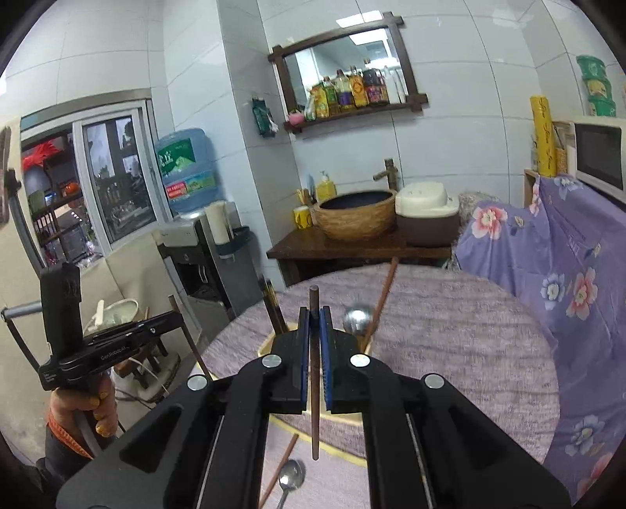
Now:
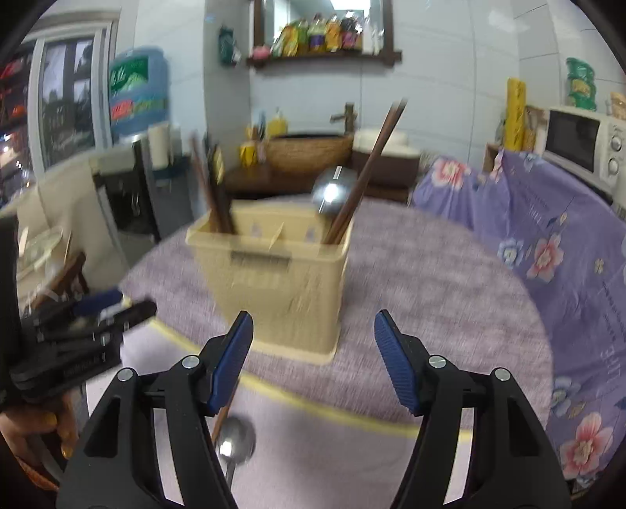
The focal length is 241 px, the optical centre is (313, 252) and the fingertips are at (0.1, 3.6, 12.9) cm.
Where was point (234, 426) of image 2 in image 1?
[292, 466]
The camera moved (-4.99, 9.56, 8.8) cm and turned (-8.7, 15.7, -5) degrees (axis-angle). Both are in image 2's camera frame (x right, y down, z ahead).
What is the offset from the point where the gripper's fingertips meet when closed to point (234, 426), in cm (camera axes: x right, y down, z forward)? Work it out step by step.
Match in image 1: (292, 466)
Lens distortion: too large to triangulate
Estimated depth ~ 16.9 cm
Right of the camera ~ -7.3 cm
Down from the camera ~ 15.9 cm
From the fingertips = (right, down, depth) - fingertips = (-7.3, 15.9, 16.9) - (0.1, 3.6, 12.9) = (-7.4, 12.3, 4.0) cm
Between the fingers? no
